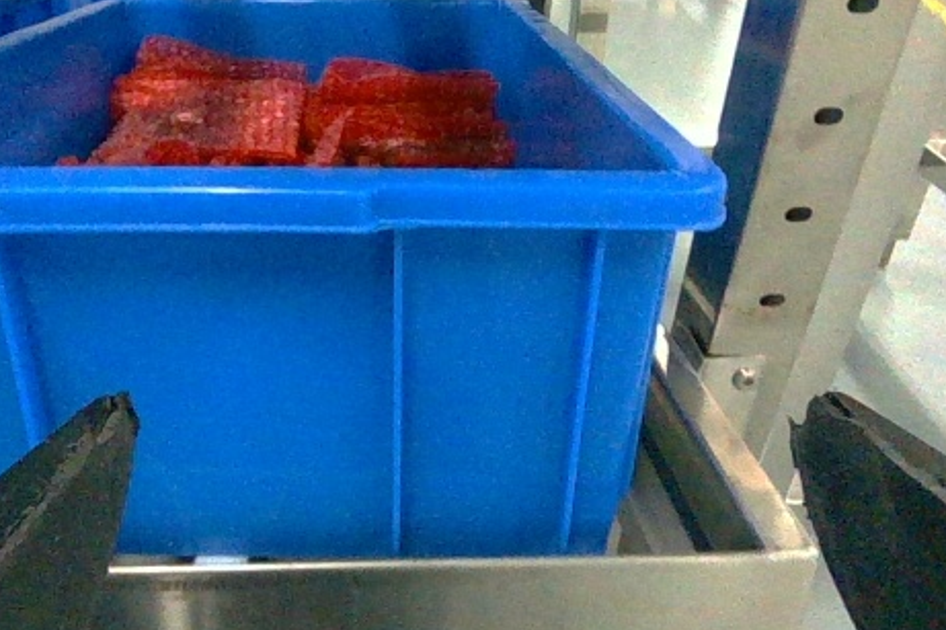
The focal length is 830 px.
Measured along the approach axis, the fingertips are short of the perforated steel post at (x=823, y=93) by 25.1 centimetres.
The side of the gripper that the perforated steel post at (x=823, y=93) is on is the right.
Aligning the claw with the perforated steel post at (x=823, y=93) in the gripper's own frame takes 16.9 centimetres to the right and 5.1 centimetres down.
